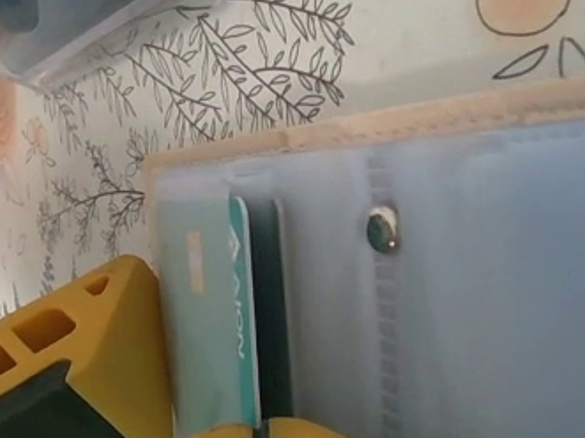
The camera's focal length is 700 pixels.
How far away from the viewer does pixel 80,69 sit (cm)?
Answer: approx. 18.3 cm
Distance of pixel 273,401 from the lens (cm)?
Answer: approx. 11.3 cm
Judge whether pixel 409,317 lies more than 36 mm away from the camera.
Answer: yes
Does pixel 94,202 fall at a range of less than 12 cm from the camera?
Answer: no
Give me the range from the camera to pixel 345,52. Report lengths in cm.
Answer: approx. 10.7 cm
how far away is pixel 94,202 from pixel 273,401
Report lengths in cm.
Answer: approx. 9.9 cm
